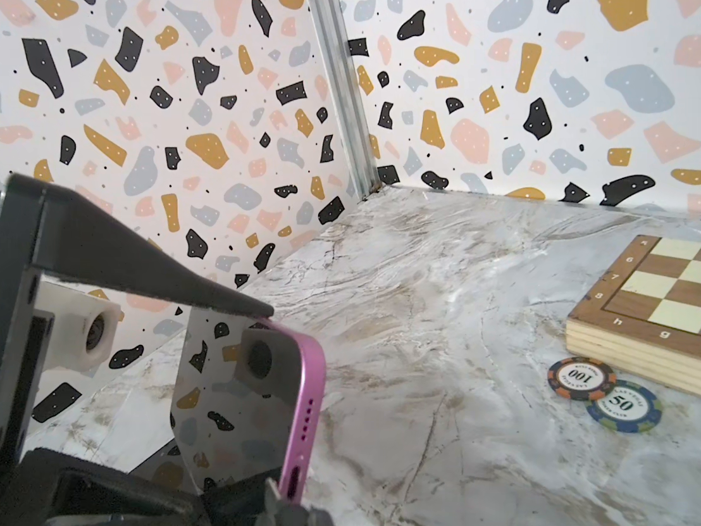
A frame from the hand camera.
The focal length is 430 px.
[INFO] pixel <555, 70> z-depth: 50.8 centimeters
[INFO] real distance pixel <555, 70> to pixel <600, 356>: 31.6 centimeters
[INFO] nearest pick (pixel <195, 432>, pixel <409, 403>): Pixel <195, 432>
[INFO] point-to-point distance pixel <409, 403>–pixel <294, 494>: 23.6 centimeters
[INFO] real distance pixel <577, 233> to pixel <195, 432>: 42.8 centimeters
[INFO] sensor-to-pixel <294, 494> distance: 11.1 centimeters
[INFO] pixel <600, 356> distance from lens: 32.5 centimeters
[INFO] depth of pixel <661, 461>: 26.3 centimeters
